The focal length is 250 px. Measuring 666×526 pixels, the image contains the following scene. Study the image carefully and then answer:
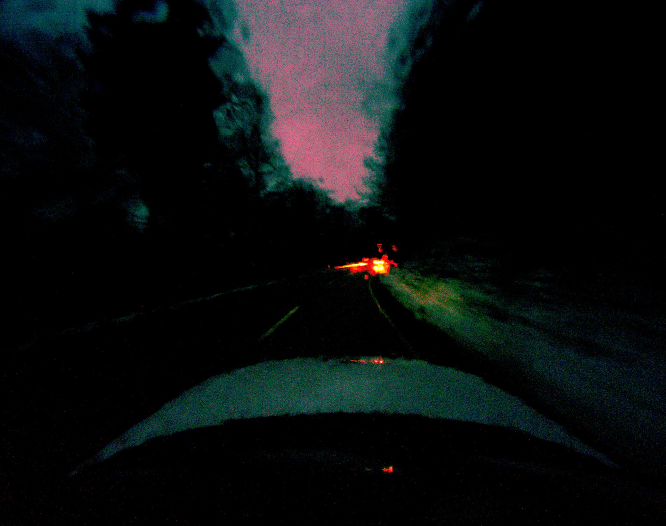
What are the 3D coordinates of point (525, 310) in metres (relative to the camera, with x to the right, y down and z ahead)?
(4.12, 1.05, 5.45)

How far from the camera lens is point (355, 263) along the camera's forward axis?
61001mm

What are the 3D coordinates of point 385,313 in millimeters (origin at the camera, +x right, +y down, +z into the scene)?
(1397, 1513, 7326)

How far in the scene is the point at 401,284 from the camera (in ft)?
49.5

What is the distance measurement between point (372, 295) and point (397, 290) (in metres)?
2.22

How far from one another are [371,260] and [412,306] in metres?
53.6

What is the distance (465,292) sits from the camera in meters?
7.67

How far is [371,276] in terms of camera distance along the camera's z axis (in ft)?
80.9

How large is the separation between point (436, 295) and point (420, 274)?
4.20 metres

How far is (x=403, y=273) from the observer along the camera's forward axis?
18009 mm

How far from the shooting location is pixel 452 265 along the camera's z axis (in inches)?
381

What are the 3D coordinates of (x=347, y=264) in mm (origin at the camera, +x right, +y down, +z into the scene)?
(2272, 622, 59001)

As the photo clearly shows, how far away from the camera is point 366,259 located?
235ft

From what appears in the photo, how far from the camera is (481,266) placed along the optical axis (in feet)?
26.1

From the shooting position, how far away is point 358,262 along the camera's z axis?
64150mm

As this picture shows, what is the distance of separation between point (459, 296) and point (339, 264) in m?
45.3

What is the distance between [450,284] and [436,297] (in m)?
0.71
